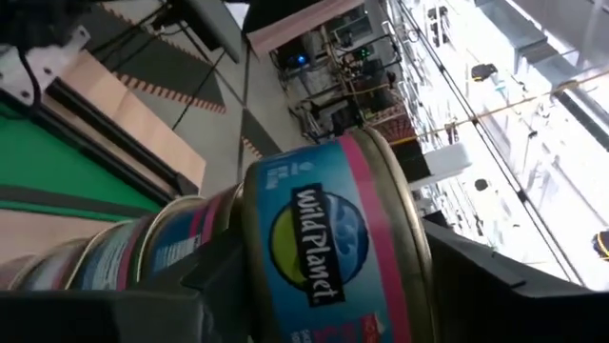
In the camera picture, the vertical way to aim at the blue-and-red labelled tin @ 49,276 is down.
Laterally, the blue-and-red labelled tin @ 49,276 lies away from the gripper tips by five inches to the left.
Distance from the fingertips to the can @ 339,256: one inch.
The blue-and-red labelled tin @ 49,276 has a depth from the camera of five inches.
